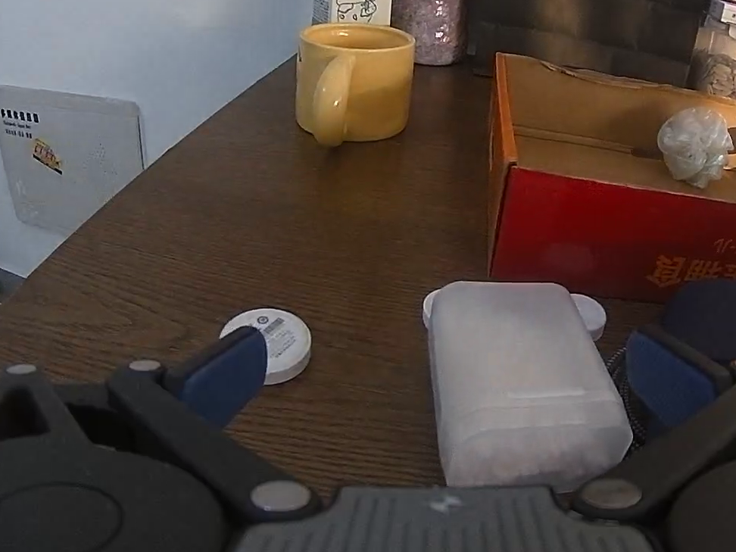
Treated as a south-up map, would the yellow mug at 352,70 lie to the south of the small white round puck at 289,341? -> Yes
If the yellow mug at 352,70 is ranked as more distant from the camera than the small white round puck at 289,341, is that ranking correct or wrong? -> Correct
